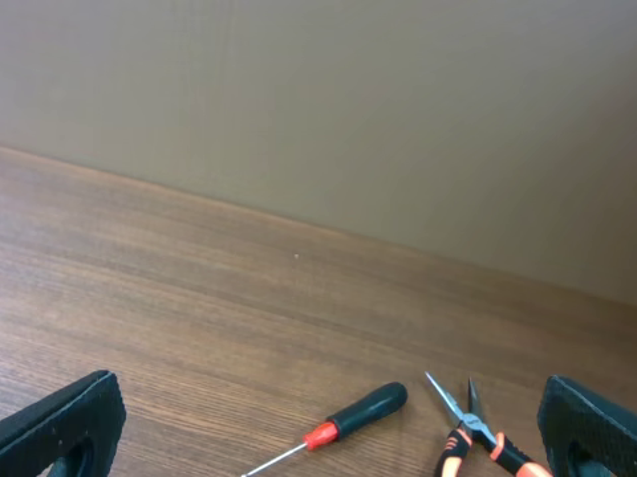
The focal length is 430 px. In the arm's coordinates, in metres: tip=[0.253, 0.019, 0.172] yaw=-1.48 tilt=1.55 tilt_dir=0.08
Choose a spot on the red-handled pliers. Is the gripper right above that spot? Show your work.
Red-handled pliers: pixel (471, 431)
Where the gripper would land: below the image
Gap right in the image ≈ 0.154 m
Gap up in the image ≈ 0.166 m
Image right, in the arm's axes = (cos(yaw), sin(yaw)) = (cos(-1.48), sin(-1.48)) = (0.091, -0.996)
Image up, in the arm's axes = (-sin(yaw), cos(yaw)) = (0.996, 0.091)
Move = gap right * image right + gap up * image up = 0.154 * (0.091, -0.996) + 0.166 * (0.996, 0.091) = (0.179, -0.138) m
New position = tip + move = (0.253, 0.019) + (0.179, -0.138) = (0.432, -0.119) m
Length of the move = sqrt(0.179^2 + (-0.138)^2) = 0.226 m
Lined up (within 0.02 m)? 0.226 >= 0.02, so no
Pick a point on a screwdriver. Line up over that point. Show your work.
Screwdriver: pixel (385, 399)
Where the gripper would land: below the image
Gap right in the image ≈ 0.083 m
Gap up in the image ≈ 0.176 m
Image right, in the arm's axes = (cos(yaw), sin(yaw)) = (cos(-1.48), sin(-1.48)) = (0.091, -0.996)
Image up, in the arm's axes = (-sin(yaw), cos(yaw)) = (0.996, 0.091)
Move = gap right * image right + gap up * image up = 0.083 * (0.091, -0.996) + 0.176 * (0.996, 0.091) = (0.183, -0.067) m
New position = tip + move = (0.253, 0.019) + (0.183, -0.067) = (0.436, -0.048) m
Length of the move = sqrt(0.183^2 + (-0.067)^2) = 0.195 m
Already lined up (within 0.02 m)? 0.195 >= 0.02, so no
